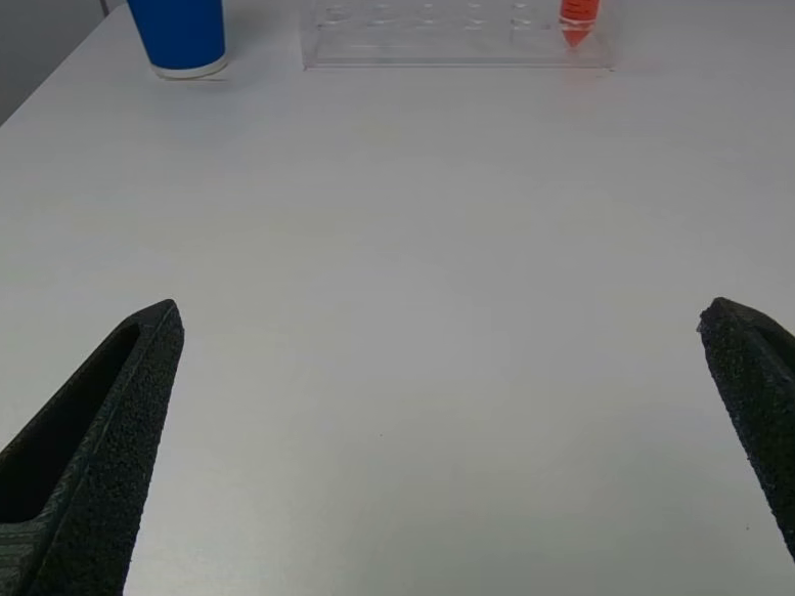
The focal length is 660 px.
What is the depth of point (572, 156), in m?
0.419
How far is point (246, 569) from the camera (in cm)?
22.1
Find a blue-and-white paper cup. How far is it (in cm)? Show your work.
Position in the image: (179, 41)
Endpoints: (137, 27), (222, 20)
Span in pixels = sqrt((222 - 137)^2 + (27 - 20)^2) = 85 px
True span: about 6.1 cm
Depth = focal length * true span / span in pixels = 660 * 6.1 / 85 = 47.4 cm
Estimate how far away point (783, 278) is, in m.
0.328
